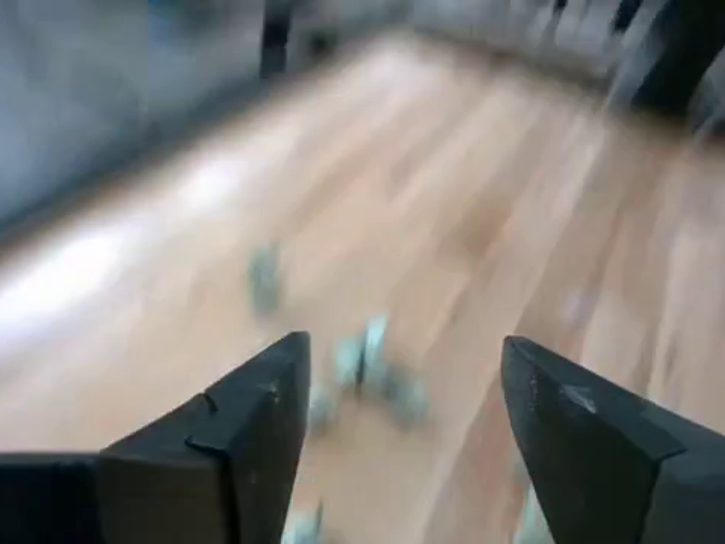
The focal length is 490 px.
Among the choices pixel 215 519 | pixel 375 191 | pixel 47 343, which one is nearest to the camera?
pixel 215 519

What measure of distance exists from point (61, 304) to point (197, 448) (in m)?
0.293

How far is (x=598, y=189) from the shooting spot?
0.454 meters

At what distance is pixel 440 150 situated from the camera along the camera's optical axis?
472mm

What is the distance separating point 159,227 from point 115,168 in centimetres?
8.2

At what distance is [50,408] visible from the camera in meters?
0.255

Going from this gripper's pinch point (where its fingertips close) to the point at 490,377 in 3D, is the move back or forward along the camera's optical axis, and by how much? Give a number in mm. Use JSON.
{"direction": "forward", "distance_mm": 188}

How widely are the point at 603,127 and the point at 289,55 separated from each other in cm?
36.2

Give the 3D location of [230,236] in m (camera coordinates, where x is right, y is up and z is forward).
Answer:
(-0.096, 0.026, 0.359)

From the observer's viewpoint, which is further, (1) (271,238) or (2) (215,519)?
(1) (271,238)

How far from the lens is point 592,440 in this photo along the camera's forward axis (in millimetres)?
71

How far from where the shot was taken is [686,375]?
12.39 inches

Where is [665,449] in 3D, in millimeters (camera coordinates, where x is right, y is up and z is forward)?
(38, -22, 60)

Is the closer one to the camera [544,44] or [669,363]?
[669,363]

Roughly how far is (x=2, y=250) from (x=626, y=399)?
1.241 feet

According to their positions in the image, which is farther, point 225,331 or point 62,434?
point 225,331

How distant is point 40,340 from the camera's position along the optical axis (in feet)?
0.924

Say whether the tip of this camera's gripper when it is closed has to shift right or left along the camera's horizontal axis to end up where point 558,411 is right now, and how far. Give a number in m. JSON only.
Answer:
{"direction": "right", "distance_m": 0.021}

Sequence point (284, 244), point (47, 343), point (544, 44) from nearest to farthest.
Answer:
1. point (47, 343)
2. point (284, 244)
3. point (544, 44)

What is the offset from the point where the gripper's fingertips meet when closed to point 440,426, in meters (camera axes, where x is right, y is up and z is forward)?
(0.032, -0.066, 0.162)

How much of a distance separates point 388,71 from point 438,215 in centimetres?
26.1

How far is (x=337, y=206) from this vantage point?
396 millimetres

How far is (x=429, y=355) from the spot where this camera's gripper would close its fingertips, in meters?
0.200

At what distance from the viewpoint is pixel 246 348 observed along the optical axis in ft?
0.962

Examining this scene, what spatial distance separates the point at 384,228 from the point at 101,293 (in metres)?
0.202

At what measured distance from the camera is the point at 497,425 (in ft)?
0.904

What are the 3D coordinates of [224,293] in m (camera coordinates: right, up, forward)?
(-0.090, -0.014, 0.321)
